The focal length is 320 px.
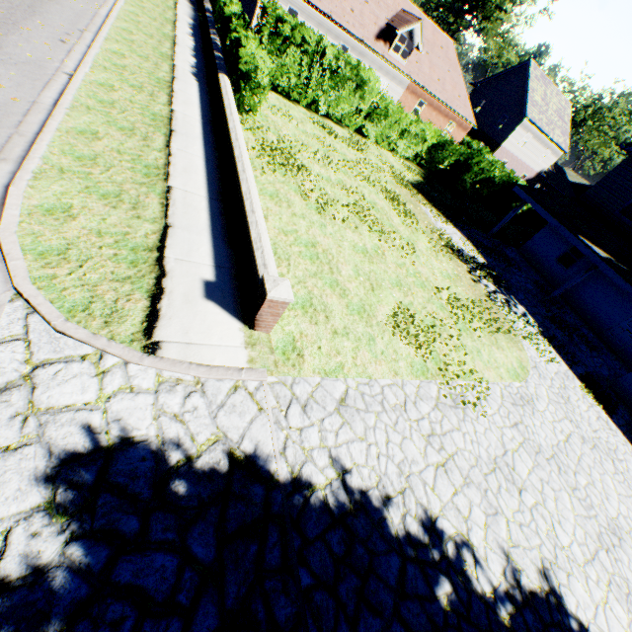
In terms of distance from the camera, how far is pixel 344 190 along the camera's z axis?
38.9 feet

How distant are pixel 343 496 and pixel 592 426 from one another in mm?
9464

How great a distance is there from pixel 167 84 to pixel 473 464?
42.9ft

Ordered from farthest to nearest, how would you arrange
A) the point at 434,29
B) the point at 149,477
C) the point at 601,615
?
1. the point at 434,29
2. the point at 601,615
3. the point at 149,477

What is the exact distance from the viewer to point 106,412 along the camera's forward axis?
3496 millimetres

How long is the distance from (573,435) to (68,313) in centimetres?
1146

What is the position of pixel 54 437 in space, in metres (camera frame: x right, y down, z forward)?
(-2.60, 1.22, 3.15)

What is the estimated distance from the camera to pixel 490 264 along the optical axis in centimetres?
1532

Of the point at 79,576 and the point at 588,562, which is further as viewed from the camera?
the point at 588,562

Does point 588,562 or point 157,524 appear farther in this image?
point 588,562

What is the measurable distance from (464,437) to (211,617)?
517 centimetres

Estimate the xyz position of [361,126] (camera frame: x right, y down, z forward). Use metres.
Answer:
(2.75, -11.31, 18.91)

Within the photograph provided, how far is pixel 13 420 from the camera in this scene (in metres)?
3.09

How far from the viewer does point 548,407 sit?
8.84 metres

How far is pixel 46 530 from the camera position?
272cm

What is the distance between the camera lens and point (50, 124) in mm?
5973

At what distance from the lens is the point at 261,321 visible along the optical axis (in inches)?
201

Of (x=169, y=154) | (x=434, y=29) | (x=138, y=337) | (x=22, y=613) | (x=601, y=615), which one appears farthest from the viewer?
(x=434, y=29)

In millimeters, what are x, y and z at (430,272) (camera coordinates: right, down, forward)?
(3931, -1514, 10891)

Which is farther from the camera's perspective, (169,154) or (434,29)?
(434,29)

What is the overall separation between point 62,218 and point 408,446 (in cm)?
658

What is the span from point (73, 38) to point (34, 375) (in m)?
10.8

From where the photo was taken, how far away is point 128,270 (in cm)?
477
